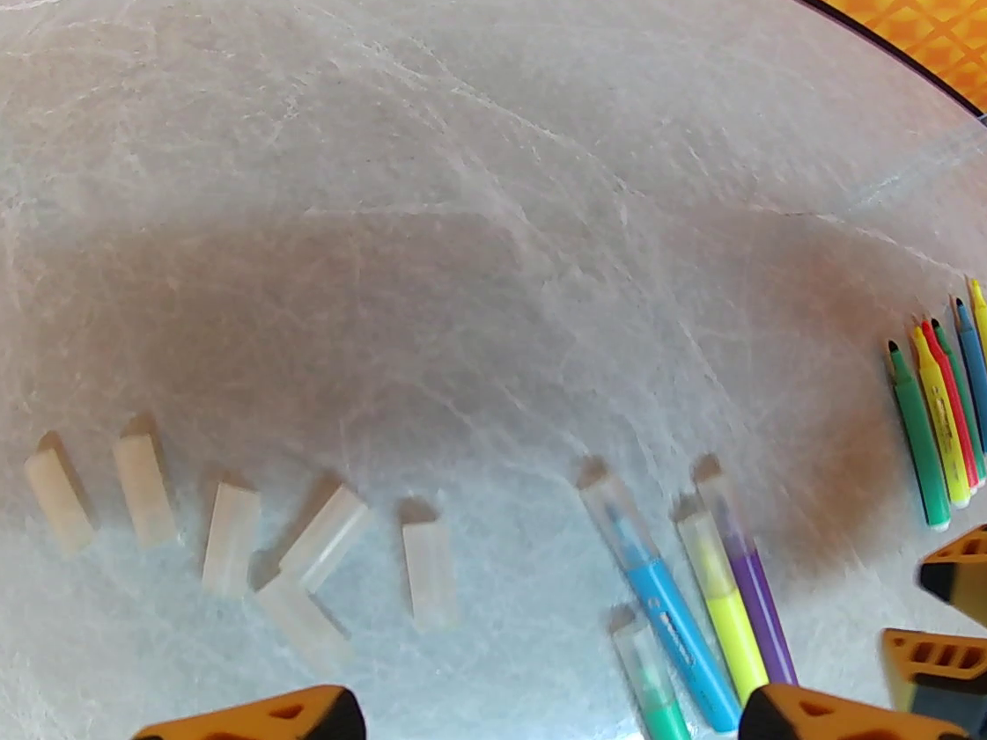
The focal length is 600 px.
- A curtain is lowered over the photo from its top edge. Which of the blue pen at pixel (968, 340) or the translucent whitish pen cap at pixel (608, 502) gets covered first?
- The blue pen
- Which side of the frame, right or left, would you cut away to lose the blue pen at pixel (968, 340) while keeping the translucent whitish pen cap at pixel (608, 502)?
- Right
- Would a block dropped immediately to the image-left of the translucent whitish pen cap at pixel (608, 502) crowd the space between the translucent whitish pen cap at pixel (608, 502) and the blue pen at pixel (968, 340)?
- No
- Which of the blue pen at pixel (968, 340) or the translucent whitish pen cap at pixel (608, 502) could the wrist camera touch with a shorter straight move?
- The translucent whitish pen cap
